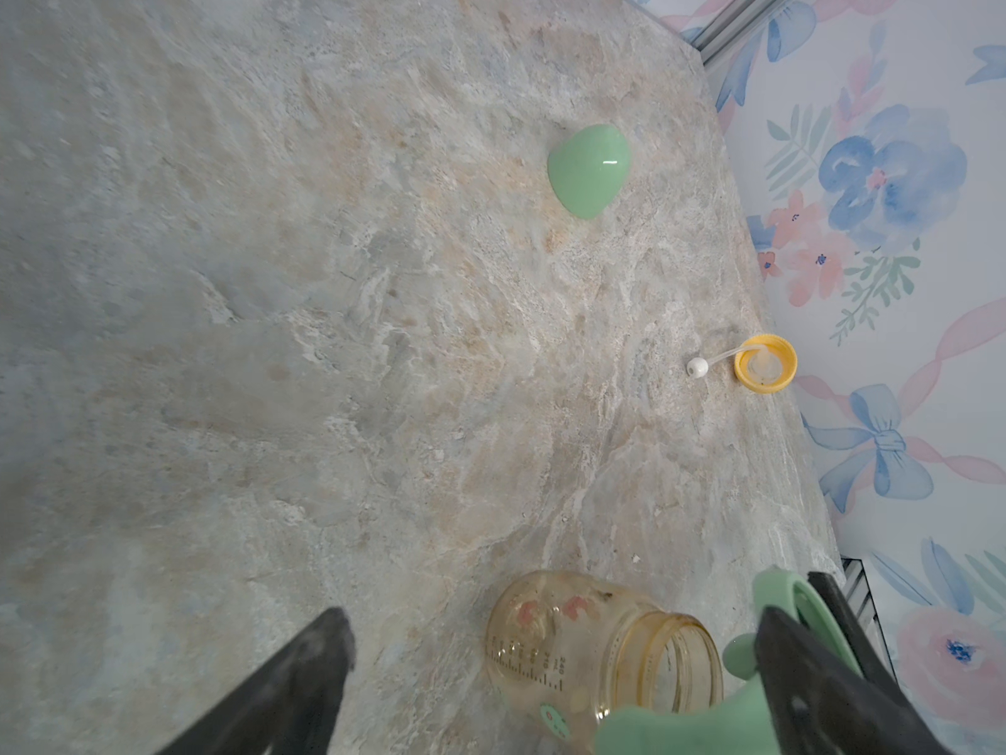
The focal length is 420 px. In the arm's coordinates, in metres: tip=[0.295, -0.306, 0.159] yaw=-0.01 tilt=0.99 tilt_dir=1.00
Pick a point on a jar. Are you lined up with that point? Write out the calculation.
Jar: pixel (587, 651)
Where the gripper would land if lowered straight down: (368, 576)
Error right in the picture ~ 0.066 m
Error up in the picture ~ -0.025 m
Picture right, in the arm's axes = (cos(yaw), sin(yaw)) = (cos(-0.01), sin(-0.01)) = (1.000, -0.010)
Picture up, in the arm's axes = (-sin(yaw), cos(yaw)) = (0.010, 1.000)
Move = error right * picture right + error up * picture up = 0.066 * (1.000, -0.010) + (-0.025) * (0.010, 1.000) = (0.066, -0.026) m
New position = tip + move = (0.295, -0.306) + (0.066, -0.026) = (0.361, -0.332) m
Length of the move = sqrt(0.066**2 + (-0.026)**2) = 0.071 m
Lined up (within 0.02 m)? 0.071 >= 0.02, so no
